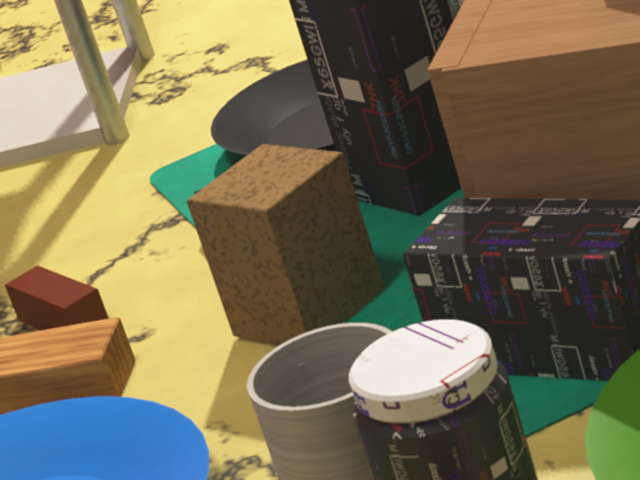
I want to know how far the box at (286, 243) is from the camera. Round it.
about 137 cm
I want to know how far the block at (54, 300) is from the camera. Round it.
about 149 cm
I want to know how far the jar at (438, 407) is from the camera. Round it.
about 107 cm
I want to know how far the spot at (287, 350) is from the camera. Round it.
about 122 cm
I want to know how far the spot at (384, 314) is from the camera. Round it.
about 141 cm
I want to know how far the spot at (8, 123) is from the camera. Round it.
about 183 cm
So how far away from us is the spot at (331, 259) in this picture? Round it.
about 140 cm
